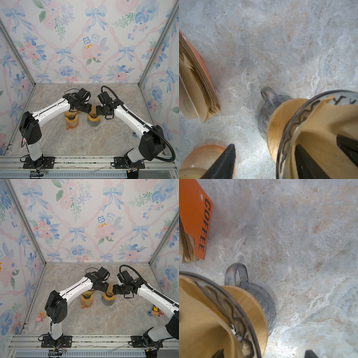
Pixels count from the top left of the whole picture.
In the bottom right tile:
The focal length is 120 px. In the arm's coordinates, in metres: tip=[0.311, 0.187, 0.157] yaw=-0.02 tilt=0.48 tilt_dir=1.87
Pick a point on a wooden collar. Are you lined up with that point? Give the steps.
Wooden collar: at (250, 301)
Where the gripper would land: (263, 356)
Offset right in the picture ≈ -0.020 m
Offset up in the picture ≈ 0.037 m
Picture right, in the arm's axes = (cos(yaw), sin(yaw)) = (cos(-0.02), sin(-0.02)) = (1.000, -0.020)
Picture up, in the arm's axes = (-sin(yaw), cos(yaw)) = (0.020, 1.000)
Move = offset right × picture right + offset up × picture up = -0.020 × (1.000, -0.020) + 0.037 × (0.020, 1.000) = (-0.019, 0.037) m
Target = tip + move = (0.311, 0.187) + (-0.019, 0.037) = (0.292, 0.224) m
Distance to move = √((-0.019)² + 0.037²) = 0.042 m
Lined up (within 0.02 m)? 0.042 ≥ 0.02, so no
